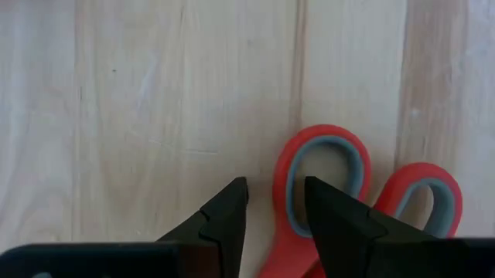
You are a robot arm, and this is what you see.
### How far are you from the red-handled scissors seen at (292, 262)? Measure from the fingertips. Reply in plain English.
I estimate 4 centimetres.

